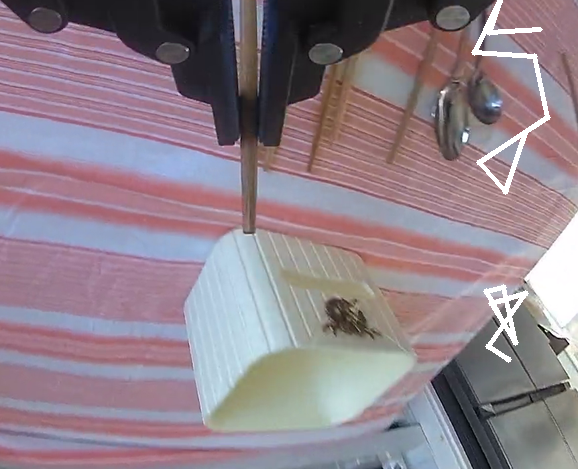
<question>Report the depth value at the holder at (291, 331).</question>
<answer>257 mm</answer>
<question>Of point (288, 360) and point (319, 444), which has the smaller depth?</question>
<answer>point (288, 360)</answer>
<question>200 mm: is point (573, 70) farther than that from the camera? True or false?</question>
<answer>true</answer>
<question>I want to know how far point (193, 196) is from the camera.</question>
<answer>302 mm</answer>
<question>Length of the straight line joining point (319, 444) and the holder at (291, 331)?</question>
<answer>546 mm</answer>
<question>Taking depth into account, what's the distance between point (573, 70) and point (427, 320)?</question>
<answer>367 mm</answer>
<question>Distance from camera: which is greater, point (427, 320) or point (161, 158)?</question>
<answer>point (427, 320)</answer>
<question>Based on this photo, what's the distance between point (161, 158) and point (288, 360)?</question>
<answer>215 mm</answer>
